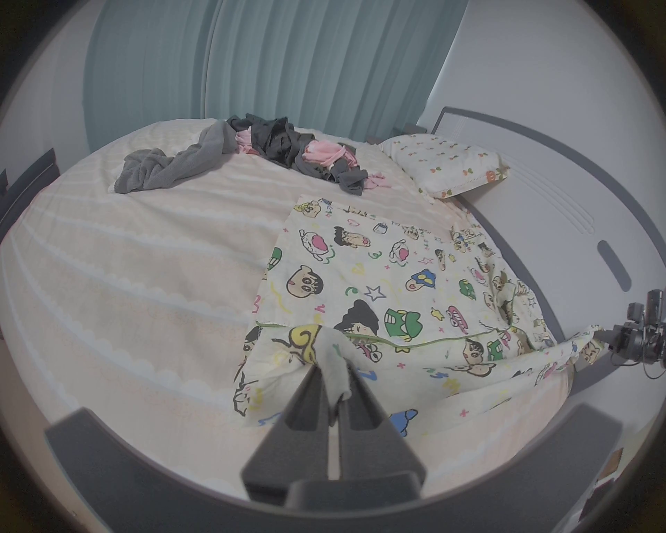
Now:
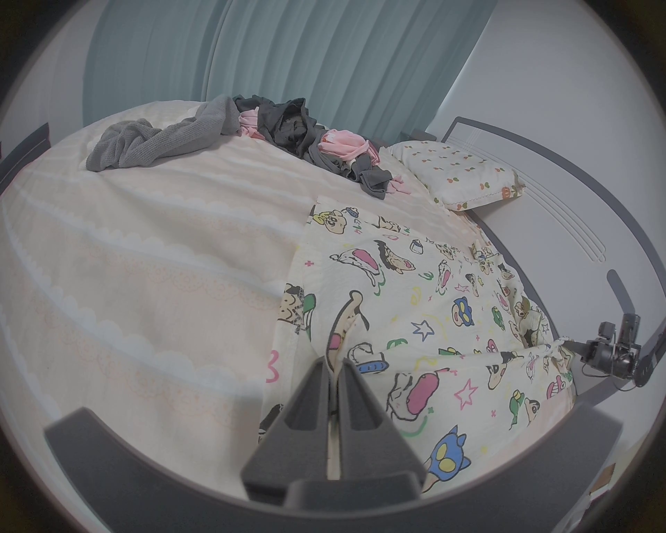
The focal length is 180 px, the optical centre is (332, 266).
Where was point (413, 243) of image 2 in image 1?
[378, 225]
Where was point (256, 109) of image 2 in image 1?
[249, 129]
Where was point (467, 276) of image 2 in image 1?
[436, 251]
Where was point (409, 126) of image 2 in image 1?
[401, 120]
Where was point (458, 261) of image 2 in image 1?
[423, 240]
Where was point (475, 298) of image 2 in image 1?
[440, 271]
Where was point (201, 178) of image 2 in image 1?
[210, 194]
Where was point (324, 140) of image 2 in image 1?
[306, 150]
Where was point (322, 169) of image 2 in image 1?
[306, 175]
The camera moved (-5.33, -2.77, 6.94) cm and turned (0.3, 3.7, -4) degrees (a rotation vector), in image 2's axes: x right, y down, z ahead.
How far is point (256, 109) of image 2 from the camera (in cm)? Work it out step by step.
Match in image 1: (249, 129)
Lens distortion: too large to triangulate
Estimated depth ≈ 34.4 cm
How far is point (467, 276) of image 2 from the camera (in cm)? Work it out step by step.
Match in image 1: (436, 251)
Lens distortion: too large to triangulate
Estimated depth ≈ 26.0 cm
